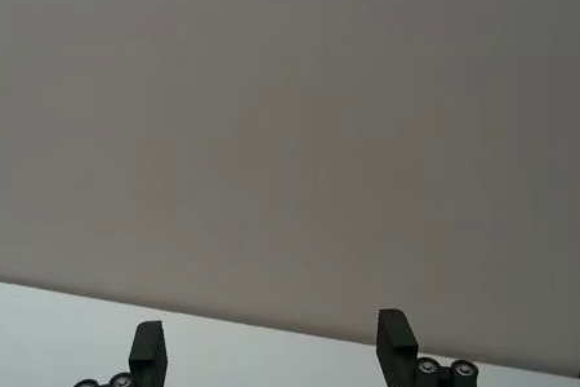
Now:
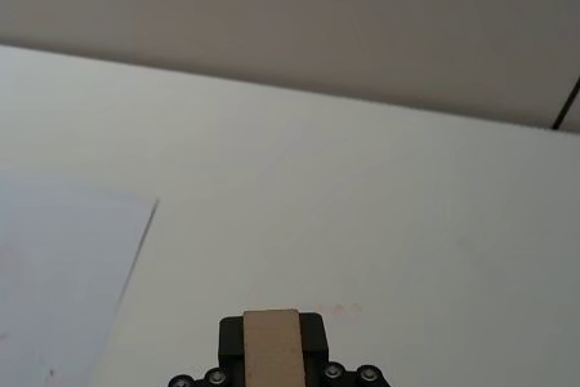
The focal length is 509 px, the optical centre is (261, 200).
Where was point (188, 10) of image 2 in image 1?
[260, 285]
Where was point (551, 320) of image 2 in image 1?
out of view
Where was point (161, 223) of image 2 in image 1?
out of view
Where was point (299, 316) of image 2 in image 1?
on the gripper
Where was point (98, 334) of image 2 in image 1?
out of view
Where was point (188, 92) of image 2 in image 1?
[260, 354]
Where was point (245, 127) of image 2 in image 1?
out of view
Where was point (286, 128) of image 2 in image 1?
out of view
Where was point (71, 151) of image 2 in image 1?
out of view
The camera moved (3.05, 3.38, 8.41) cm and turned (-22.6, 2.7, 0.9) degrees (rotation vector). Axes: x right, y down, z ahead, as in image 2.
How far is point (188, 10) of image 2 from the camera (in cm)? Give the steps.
Same point in image 1: (260, 285)
Lens distortion: small
Corrected for the turn = (260, 285) rotated by (22.6, -2.7, -0.9) degrees = (235, 82)
Parallax in y = 82 - 10 = 72 px
Pixels from centre = 82 - 200 = -118 px
Depth = (focal length * move down - pixels from centre * move ahead) / parallax = (509 * 3.38 - (-118) * 8.41) / 72 = (1720.42 - (-992.38)) / 72 = 2712.8 / 72 = 37.7 cm
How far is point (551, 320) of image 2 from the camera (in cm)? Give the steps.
Same point in image 1: out of view, so can't triangulate
Depth by eye ≈ 26.0 cm
